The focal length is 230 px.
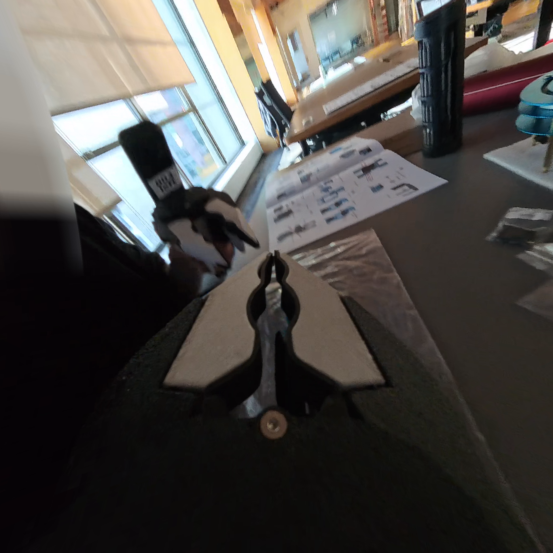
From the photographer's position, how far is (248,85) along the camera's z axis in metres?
3.997

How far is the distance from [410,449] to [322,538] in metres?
0.024

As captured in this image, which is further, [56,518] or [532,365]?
[532,365]

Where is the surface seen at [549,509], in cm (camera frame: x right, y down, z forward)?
(13.5, 11.5, 11.5)

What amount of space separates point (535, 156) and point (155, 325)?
22.66 inches

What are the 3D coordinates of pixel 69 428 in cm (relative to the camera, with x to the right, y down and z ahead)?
(-21.7, 15.9, 24.4)

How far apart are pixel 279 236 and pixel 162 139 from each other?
0.241m

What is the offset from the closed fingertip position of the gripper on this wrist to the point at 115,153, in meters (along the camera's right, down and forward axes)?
(-1.423, -1.070, 1.898)

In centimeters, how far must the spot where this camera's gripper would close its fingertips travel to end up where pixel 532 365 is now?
18.8

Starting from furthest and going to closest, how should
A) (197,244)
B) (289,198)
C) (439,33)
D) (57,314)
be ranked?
(289,198), (439,33), (57,314), (197,244)

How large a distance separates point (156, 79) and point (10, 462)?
10.775 feet

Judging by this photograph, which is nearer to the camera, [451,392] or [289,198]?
[451,392]

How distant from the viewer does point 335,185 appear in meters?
0.479

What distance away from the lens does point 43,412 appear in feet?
0.752

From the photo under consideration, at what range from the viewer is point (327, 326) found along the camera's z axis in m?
0.081

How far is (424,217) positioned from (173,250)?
34.5 centimetres

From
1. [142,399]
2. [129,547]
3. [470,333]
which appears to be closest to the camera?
[129,547]

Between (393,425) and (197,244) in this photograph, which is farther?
(197,244)

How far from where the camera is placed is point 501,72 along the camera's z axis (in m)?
0.377

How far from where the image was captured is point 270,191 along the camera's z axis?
63.5 centimetres

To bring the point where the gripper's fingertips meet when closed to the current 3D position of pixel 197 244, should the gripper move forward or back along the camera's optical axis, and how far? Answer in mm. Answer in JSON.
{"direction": "forward", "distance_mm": 85}

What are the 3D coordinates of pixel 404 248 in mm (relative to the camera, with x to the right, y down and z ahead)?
(155, -34, 281)

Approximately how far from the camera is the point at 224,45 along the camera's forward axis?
3.659 m

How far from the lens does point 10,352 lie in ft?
0.716

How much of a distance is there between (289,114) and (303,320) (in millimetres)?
1765

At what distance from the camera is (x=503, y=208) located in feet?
0.842

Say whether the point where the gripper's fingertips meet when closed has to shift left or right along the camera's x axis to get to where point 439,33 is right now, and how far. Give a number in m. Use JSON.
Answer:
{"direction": "right", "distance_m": 0.210}
